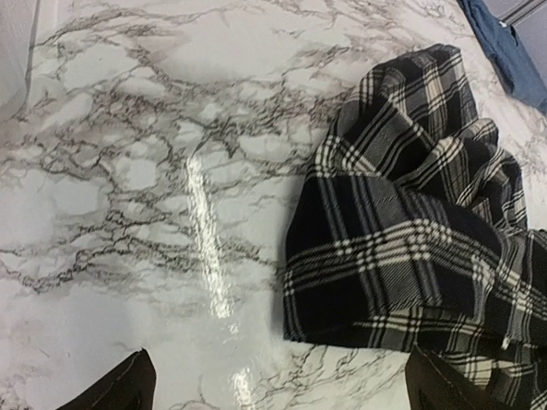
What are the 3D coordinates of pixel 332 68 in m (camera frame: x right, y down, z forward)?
(0.055, -0.127, 0.268)

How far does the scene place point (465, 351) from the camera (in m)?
0.197

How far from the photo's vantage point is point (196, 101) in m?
0.213

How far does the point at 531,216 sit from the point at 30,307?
1.874 feet

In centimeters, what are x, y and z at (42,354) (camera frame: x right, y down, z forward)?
(-14.0, 8.9, 13.8)

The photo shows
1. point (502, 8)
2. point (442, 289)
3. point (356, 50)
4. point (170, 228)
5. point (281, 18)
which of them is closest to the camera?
point (442, 289)

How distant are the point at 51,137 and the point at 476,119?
0.410 meters

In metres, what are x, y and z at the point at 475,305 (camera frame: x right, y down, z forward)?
(0.129, 0.064, 0.163)

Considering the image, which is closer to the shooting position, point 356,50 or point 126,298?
point 126,298

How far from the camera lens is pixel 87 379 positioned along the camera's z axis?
0.472 ft

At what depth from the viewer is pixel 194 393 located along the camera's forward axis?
164mm

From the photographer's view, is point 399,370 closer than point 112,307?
No

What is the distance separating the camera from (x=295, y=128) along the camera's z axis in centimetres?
23.6

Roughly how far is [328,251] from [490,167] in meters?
0.205

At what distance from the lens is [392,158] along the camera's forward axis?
0.741 ft

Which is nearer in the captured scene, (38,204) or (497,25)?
(38,204)

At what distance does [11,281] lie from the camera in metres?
0.141

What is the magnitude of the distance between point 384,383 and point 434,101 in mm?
258

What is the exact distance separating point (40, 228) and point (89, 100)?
94mm

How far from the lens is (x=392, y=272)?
161 millimetres

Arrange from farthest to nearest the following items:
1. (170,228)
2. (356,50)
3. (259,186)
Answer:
(356,50), (259,186), (170,228)

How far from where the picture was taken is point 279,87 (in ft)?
0.791

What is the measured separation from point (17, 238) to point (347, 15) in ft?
1.221
